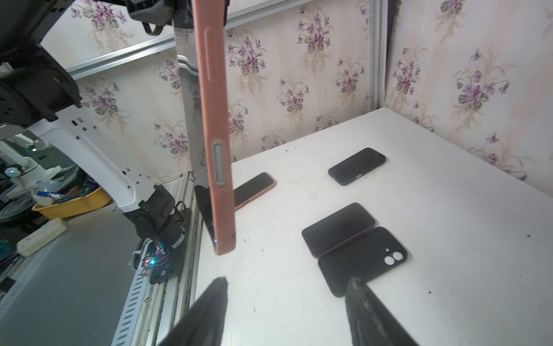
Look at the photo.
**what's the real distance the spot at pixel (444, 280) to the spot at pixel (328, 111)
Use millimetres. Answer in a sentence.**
The Euclidean distance from the spot at pixel (444, 280) to the spot at pixel (328, 111) measures 625 mm.

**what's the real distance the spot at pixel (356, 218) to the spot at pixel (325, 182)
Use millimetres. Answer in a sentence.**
The Euclidean distance from the spot at pixel (356, 218) to the spot at pixel (325, 182) measures 145 mm.

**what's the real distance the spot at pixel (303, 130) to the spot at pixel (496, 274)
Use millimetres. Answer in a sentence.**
The Euclidean distance from the spot at pixel (303, 130) to the spot at pixel (496, 274) measures 645 mm.

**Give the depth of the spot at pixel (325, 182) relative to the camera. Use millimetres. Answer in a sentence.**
Looking through the camera, the spot at pixel (325, 182) is about 563 mm away.

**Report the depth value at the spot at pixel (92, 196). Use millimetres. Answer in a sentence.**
The range from the camera to the spot at pixel (92, 196) is 727 mm.

